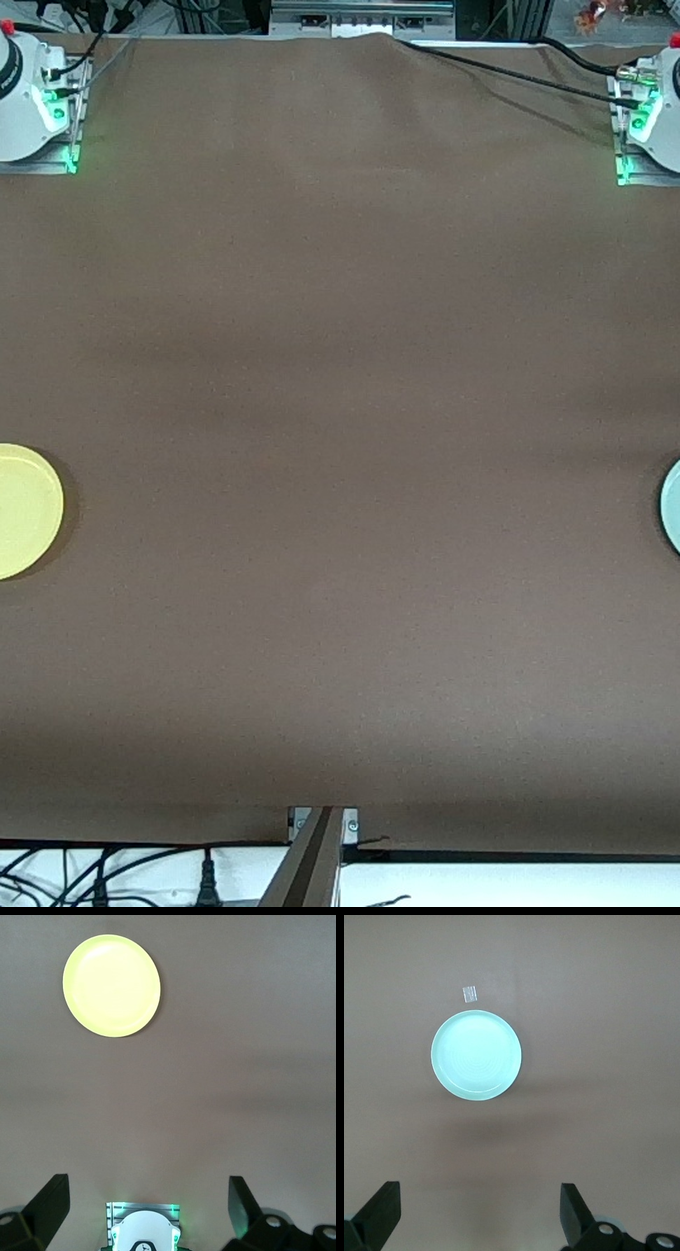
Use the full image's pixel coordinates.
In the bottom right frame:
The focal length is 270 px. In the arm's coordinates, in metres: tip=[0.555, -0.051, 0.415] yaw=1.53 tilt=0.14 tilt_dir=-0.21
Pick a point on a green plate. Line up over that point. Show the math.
Green plate: at (476, 1055)
Where the gripper would land: (498, 1070)
Offset right in the picture ≈ -0.045 m
Offset up in the picture ≈ 0.032 m
Picture right, in the arm's axes = (cos(yaw), sin(yaw)) = (cos(1.53), sin(1.53)) = (0.041, 0.999)
Picture up, in the arm's axes = (-sin(yaw), cos(yaw)) = (-0.999, 0.041)
Move = offset right · picture right + offset up · picture up = -0.045 · (0.041, 0.999) + 0.032 · (-0.999, 0.041) = (-0.034, -0.044) m
Goal = tip + move = (0.555, -0.051) + (-0.034, -0.044) = (0.521, -0.095) m
Length of the move = √((-0.034)² + (-0.044)²) = 0.056 m
Lined up to begin with (within 0.02 m)? 0.056 ≥ 0.02, so no
